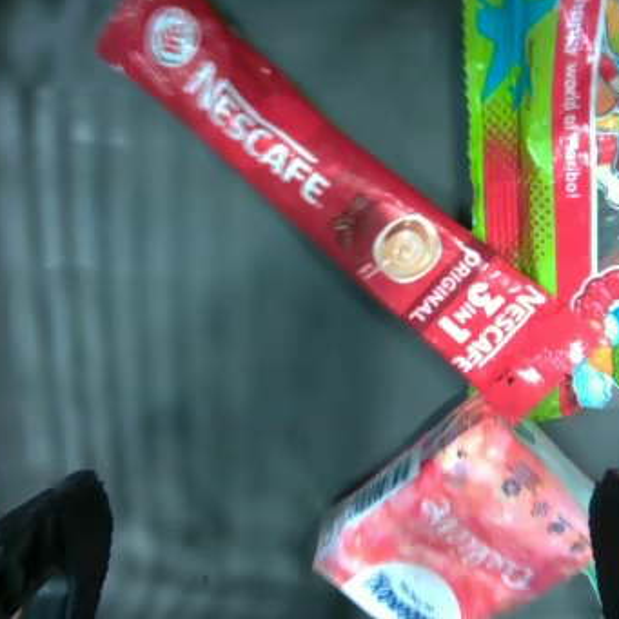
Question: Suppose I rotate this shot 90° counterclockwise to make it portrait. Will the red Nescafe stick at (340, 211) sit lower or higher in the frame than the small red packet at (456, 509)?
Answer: Lower.

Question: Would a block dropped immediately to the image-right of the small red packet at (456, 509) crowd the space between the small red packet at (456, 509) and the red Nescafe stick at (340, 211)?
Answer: No.

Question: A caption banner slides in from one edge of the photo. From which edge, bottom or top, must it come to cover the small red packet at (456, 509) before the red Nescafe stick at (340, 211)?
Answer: Bottom.

